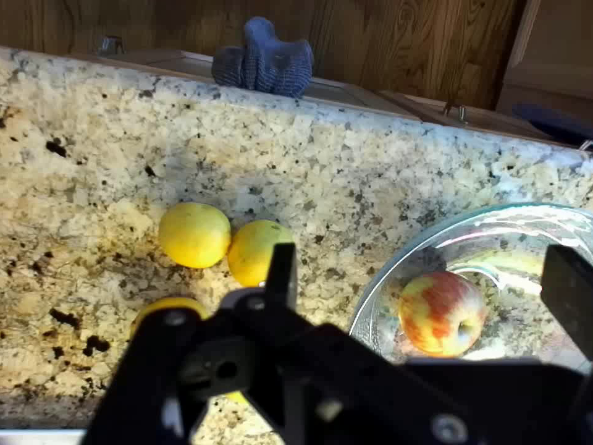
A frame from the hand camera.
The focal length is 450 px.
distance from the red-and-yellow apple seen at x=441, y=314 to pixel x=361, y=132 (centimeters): 18.4
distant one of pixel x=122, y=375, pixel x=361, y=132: pixel x=361, y=132
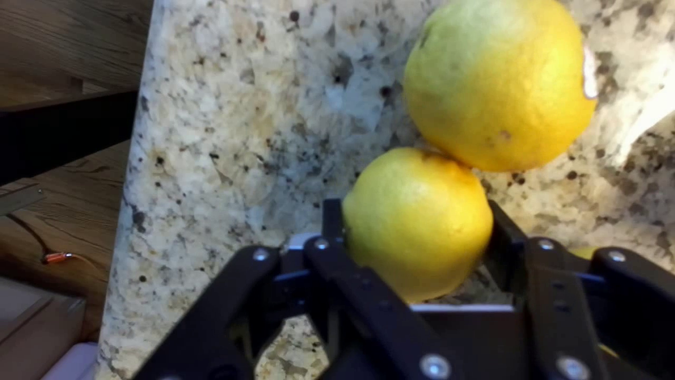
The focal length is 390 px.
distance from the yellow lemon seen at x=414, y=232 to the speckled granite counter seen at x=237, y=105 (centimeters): 10.4
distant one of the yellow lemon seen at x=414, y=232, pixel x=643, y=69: pixel x=643, y=69
